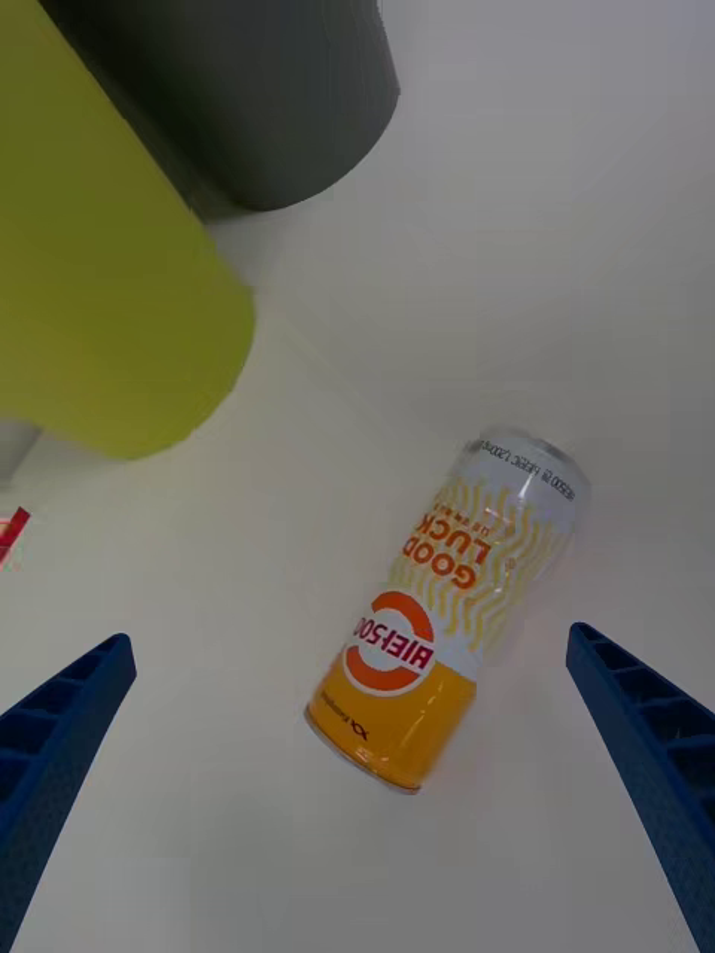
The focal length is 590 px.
The maximum extent of the can is roughly 5.2 inches.
Seen from the camera, the can lies at a depth of 8.1 inches.
Side to side, the width of the can is about 1.8 inches.
